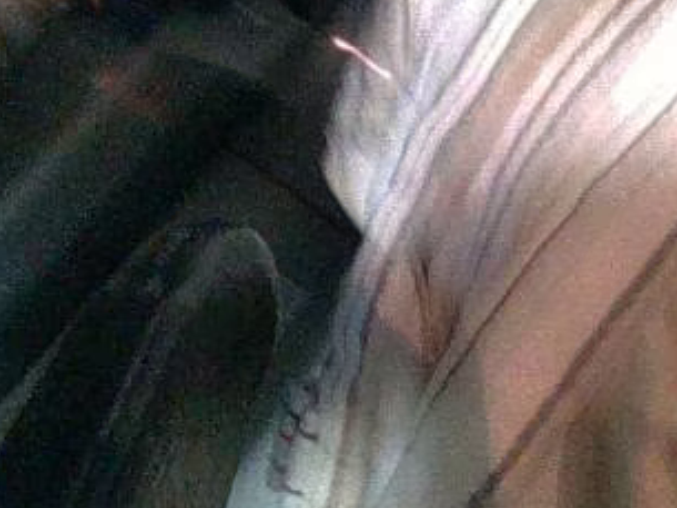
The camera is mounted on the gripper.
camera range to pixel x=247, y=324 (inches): 4
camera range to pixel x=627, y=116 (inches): 5
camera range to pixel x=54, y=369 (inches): 3
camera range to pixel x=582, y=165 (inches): 5
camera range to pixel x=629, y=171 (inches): 5
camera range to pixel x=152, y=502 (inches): 3
